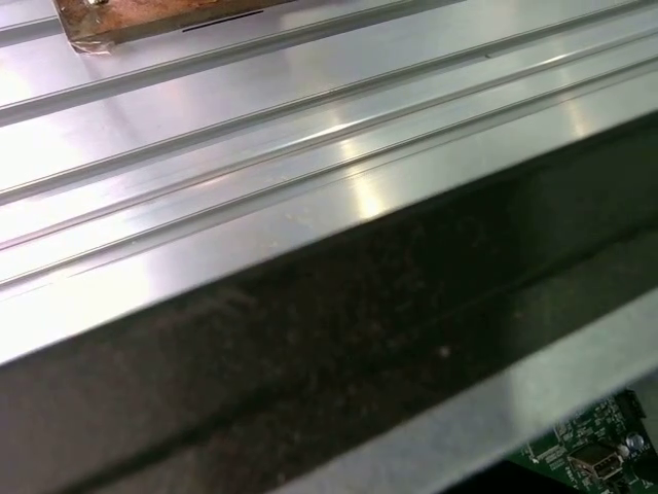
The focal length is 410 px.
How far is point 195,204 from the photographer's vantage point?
199mm

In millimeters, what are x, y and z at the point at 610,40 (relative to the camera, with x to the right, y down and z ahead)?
(177, -133, 253)

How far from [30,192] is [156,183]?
55mm

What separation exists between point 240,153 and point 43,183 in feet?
0.297

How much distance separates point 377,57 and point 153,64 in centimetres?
11.9

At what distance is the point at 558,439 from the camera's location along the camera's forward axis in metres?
0.183

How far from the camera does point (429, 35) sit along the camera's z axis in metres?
0.235

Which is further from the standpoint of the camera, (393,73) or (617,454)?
(393,73)

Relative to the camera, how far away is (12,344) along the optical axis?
176mm

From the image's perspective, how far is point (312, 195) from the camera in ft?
0.703

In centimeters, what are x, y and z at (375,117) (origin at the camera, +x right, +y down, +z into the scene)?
(2.5, -7.3, 22.3)

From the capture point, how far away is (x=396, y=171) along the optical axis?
22.4 cm

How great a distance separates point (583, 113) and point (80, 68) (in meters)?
0.283

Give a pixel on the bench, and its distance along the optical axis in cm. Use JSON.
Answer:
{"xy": [256, 134], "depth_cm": 20.8}

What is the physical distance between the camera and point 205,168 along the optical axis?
20.1 cm

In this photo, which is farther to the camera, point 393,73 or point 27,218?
point 393,73

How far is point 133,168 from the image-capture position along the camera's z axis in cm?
19.4

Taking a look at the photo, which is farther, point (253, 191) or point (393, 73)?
point (393, 73)
